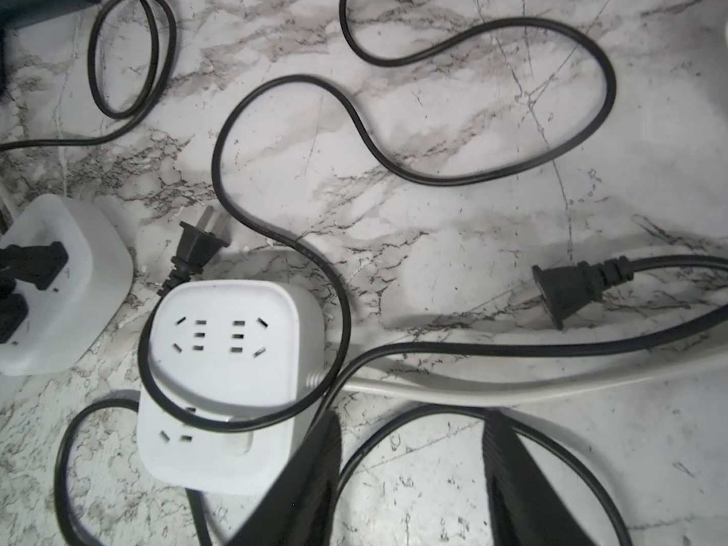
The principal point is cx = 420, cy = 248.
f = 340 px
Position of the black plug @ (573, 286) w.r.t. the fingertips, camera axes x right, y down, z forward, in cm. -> (7.0, -3.2, 5.5)
